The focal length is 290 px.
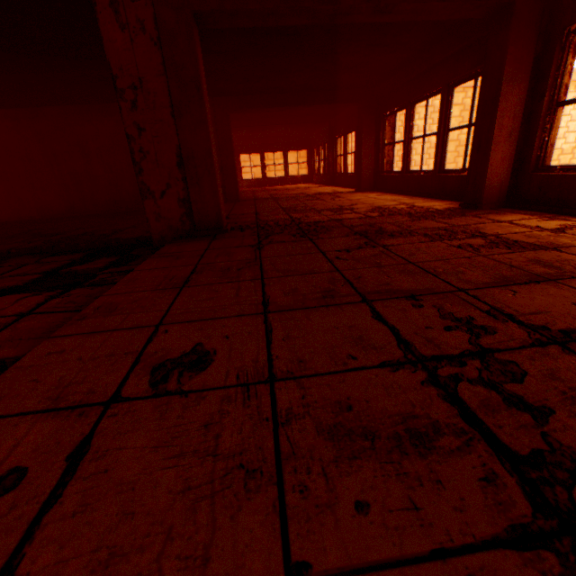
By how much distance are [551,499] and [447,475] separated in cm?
20

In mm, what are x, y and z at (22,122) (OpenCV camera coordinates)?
(-6694, -4171, 7273)

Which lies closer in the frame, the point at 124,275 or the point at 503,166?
the point at 124,275

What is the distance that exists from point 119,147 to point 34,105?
191cm

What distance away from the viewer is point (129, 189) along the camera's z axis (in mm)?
8086

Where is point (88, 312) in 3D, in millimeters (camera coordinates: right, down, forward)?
(-1192, 148, 1723)

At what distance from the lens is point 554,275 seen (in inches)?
68.3

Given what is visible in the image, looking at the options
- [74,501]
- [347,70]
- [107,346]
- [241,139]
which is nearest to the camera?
[74,501]

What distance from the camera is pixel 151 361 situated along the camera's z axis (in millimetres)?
1203

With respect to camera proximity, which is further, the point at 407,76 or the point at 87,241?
the point at 407,76

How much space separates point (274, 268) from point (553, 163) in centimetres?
5528

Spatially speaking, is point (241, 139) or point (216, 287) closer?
point (216, 287)

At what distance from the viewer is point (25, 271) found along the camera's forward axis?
10.3 ft

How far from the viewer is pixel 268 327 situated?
1.40 metres

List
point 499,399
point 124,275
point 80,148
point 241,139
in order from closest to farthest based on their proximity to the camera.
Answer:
point 499,399
point 124,275
point 80,148
point 241,139

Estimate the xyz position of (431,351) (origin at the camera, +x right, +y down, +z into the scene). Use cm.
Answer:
(56, 25, 113)

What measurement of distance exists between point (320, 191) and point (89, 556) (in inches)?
427

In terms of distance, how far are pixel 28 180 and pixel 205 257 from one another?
8.37 meters

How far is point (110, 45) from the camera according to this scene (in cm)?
307

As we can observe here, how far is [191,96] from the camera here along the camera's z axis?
10.9ft

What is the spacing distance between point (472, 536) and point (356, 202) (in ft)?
20.1

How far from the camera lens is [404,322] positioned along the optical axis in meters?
1.35

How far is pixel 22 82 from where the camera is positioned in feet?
17.9
